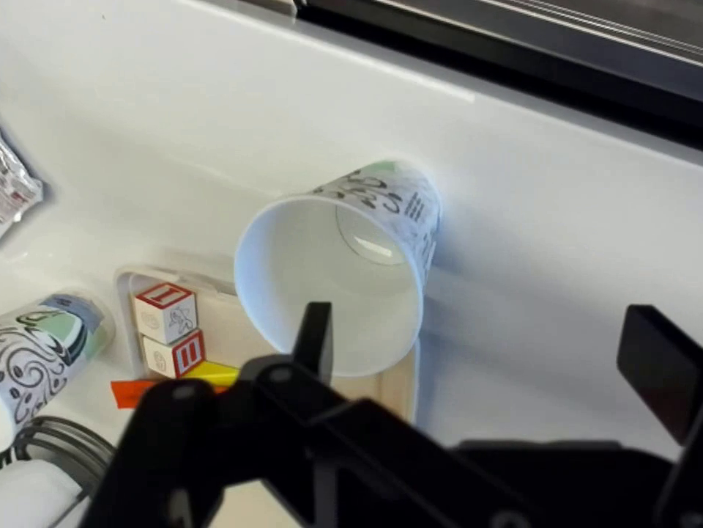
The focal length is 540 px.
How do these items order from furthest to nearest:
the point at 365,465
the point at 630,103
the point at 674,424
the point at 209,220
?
the point at 209,220 → the point at 630,103 → the point at 674,424 → the point at 365,465

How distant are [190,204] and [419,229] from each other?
0.197 meters

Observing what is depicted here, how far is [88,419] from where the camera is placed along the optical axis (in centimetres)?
53.4

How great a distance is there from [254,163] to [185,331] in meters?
0.144

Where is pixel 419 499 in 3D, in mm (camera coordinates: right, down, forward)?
(9, 32, 73)

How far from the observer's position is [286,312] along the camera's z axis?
265 mm

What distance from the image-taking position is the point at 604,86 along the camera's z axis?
305 mm

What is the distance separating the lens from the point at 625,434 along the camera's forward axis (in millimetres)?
338

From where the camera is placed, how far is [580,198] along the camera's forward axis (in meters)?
0.287

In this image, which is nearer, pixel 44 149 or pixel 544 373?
pixel 544 373

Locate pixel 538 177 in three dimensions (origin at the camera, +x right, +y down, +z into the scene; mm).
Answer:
(102, -47, 290)

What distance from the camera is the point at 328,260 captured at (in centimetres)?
30.4

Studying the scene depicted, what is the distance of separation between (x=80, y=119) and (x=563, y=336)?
35.2 centimetres

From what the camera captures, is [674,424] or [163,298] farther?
[163,298]

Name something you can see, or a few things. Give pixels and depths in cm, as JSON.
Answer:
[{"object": "bright counter", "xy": [597, 243], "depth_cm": 29.4}]

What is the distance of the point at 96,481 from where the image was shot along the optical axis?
1.693 feet

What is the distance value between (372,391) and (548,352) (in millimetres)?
129

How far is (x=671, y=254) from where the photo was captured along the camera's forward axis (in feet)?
0.926
